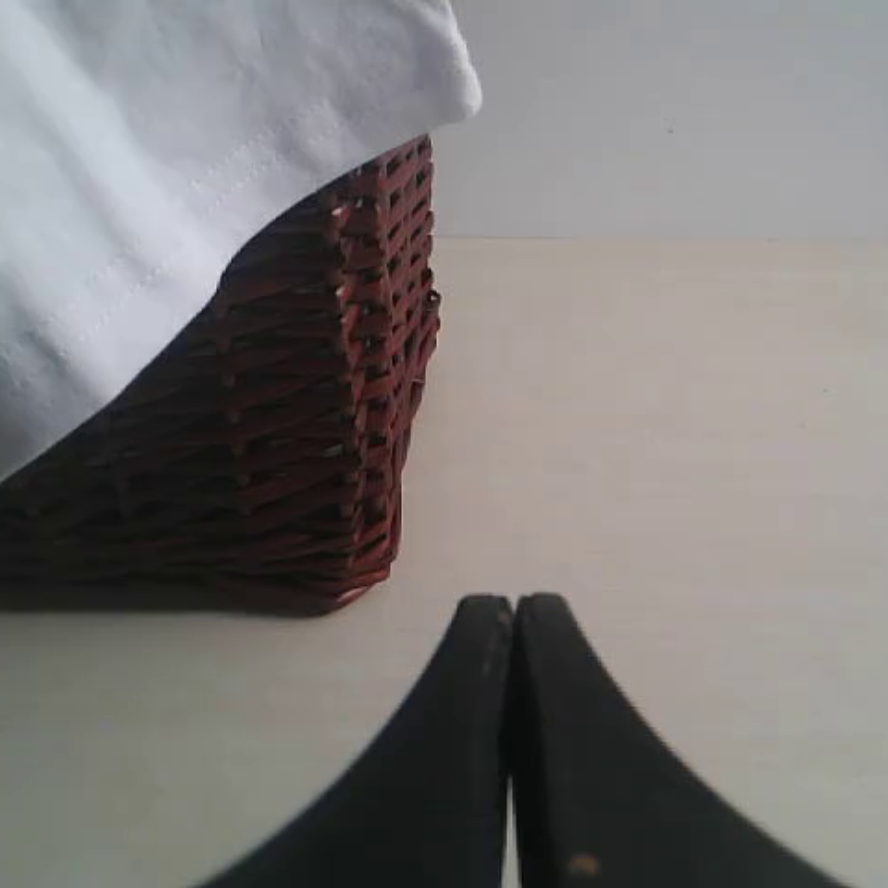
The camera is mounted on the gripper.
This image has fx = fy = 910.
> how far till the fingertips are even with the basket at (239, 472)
0.191 m
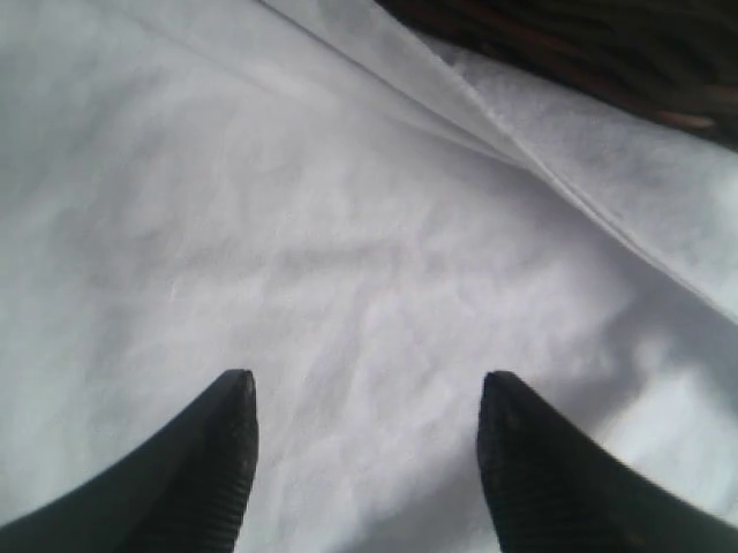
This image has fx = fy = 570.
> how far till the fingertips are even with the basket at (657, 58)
0.043 m
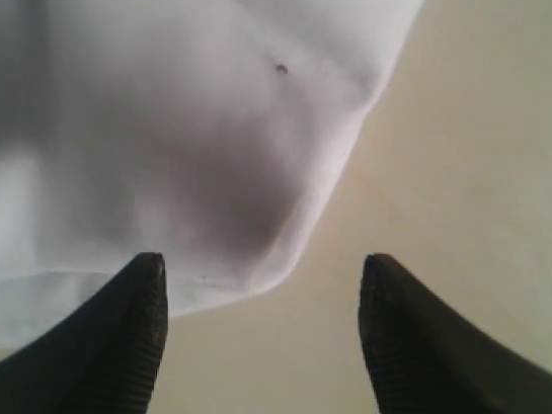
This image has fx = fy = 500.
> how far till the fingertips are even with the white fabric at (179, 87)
0.040 m
